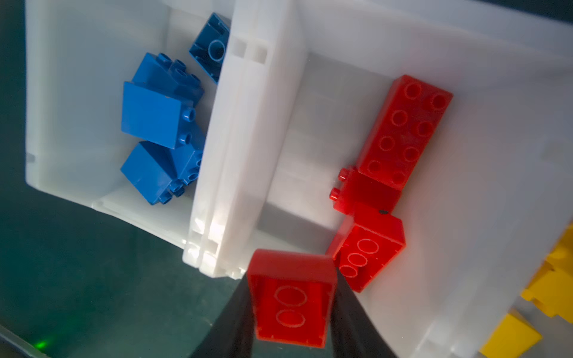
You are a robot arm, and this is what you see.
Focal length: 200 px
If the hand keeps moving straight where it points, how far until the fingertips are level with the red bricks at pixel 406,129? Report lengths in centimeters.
6.4 centimeters
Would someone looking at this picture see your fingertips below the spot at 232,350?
No
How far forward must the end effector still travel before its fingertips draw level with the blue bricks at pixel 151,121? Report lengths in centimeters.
7.3 centimeters
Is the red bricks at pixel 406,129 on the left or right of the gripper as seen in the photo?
Right
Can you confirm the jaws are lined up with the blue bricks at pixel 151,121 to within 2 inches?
No
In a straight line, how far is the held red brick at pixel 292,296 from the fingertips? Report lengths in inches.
0.8 inches
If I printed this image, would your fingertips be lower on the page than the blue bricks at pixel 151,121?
Yes
